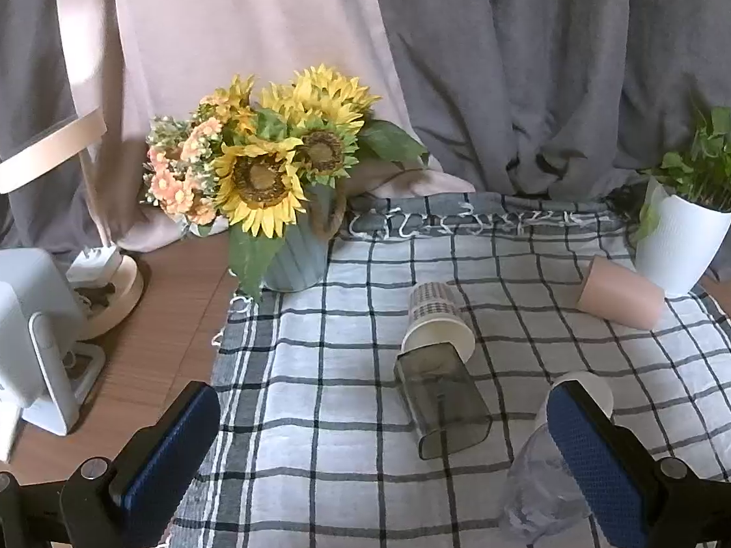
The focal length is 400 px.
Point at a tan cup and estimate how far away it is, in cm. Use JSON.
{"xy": [616, 294], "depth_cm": 40.9}
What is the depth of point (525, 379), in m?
0.388
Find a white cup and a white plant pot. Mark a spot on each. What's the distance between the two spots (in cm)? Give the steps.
White cup: pixel (436, 321), depth ≈ 37.2 cm
White plant pot: pixel (674, 256), depth ≈ 43.2 cm
Difference across the image ≈ 34.7 cm
Depth difference = 43.2 - 37.2 = 6.0 cm
Straight-line distance = √(difference across the image² + depth difference²) = √(34.7² + 6.0²) = 35.2 cm
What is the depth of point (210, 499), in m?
0.294
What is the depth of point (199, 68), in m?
0.438
